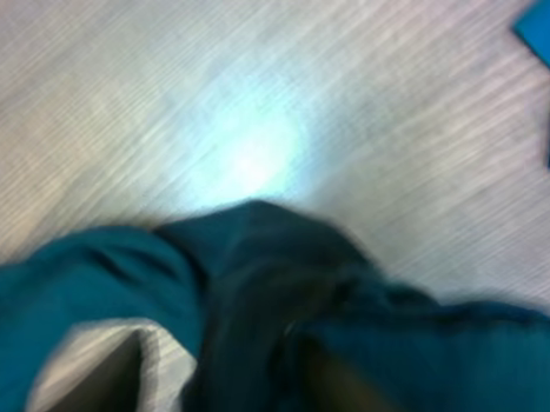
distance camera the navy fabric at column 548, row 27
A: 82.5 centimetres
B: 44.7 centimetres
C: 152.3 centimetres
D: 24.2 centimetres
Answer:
D
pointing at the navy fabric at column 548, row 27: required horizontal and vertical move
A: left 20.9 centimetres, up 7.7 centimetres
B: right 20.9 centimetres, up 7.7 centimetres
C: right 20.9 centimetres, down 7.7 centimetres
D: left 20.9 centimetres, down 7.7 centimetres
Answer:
B
